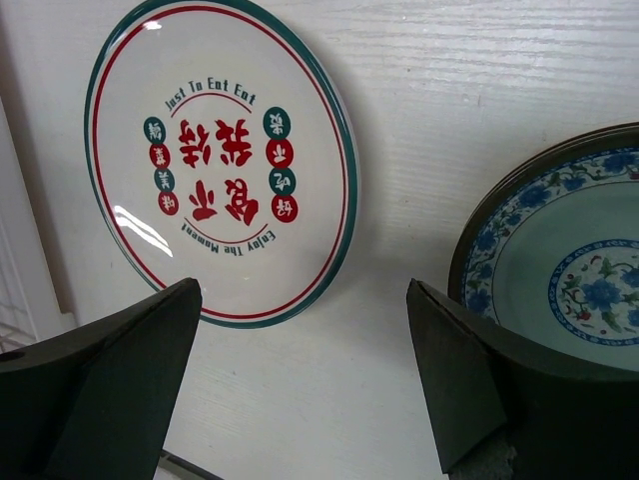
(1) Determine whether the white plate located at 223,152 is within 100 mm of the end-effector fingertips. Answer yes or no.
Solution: No.
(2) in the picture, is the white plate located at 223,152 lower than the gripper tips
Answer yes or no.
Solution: No.
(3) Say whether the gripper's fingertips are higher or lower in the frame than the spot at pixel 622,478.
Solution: Higher.
